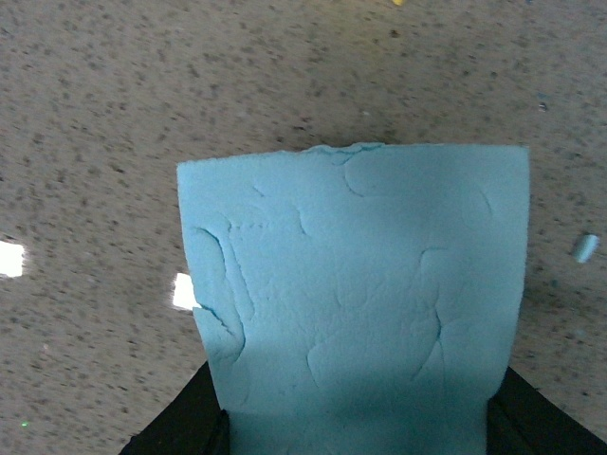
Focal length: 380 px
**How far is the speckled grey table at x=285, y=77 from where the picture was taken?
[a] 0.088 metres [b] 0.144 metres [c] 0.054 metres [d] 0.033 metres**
b

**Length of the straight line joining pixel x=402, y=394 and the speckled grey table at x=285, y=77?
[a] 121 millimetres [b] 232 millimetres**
a

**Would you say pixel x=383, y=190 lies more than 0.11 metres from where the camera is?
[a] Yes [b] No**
b

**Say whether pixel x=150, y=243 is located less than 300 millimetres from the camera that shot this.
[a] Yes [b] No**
a

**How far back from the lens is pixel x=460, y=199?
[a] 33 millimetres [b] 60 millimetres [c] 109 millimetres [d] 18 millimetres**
b

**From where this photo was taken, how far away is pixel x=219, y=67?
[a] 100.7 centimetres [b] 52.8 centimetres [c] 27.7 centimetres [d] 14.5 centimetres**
d

